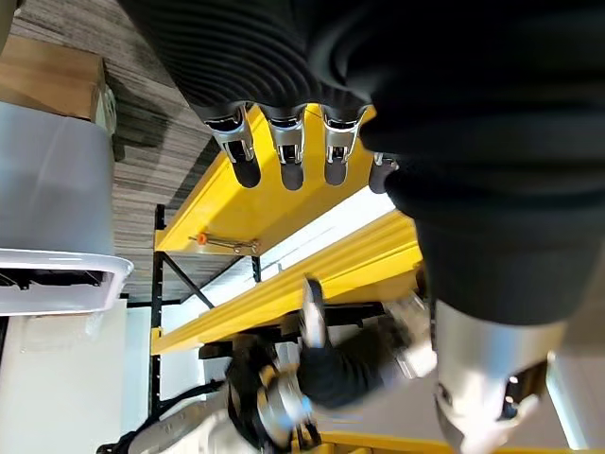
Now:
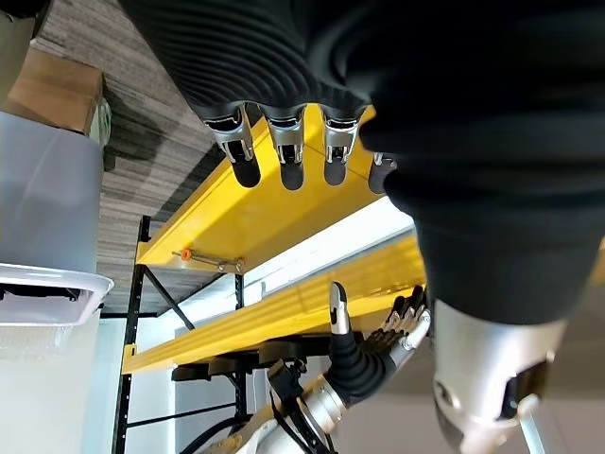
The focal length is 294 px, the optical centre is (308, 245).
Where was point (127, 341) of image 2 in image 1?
[153, 325]
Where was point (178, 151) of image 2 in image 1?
[185, 135]
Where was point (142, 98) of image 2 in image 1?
[144, 82]
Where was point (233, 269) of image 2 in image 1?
[249, 251]
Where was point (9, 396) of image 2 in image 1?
[49, 384]
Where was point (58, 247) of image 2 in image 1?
[75, 233]
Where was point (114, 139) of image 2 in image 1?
[121, 127]
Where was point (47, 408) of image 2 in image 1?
[85, 393]
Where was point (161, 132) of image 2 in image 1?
[166, 117]
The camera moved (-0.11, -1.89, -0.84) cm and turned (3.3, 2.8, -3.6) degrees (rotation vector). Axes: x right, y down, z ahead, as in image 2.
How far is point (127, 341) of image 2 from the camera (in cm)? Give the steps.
Match in image 1: (153, 325)
Lens distortion: small
Corrected for the turn = (153, 325) rotated by (-3.3, -2.8, 3.6) degrees = (126, 335)
Shift in y = 335 − 341 = -6 px, too small to triangulate
Estimated depth ≈ 89.1 cm
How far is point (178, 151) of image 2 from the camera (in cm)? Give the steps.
Match in image 1: (185, 135)
Lens distortion: small
Corrected for the turn = (185, 135) rotated by (-3.3, -2.8, 3.6) degrees = (177, 144)
Shift in y = 144 − 151 = -7 px, too small to triangulate
Estimated depth ≈ 89.0 cm
